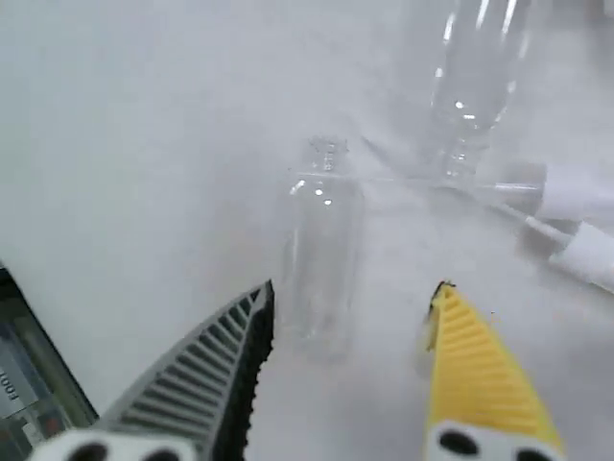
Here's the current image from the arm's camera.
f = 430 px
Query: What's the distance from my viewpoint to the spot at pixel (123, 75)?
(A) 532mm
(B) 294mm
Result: B
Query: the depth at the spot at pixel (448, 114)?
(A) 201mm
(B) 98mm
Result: A
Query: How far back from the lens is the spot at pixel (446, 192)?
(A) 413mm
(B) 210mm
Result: B
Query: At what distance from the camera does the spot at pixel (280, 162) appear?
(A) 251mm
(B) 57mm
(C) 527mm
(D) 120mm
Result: A
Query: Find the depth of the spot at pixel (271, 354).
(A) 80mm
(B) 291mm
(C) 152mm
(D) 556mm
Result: B
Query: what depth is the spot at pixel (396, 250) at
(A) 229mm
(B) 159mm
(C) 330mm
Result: A
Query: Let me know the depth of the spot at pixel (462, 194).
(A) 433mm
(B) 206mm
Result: B
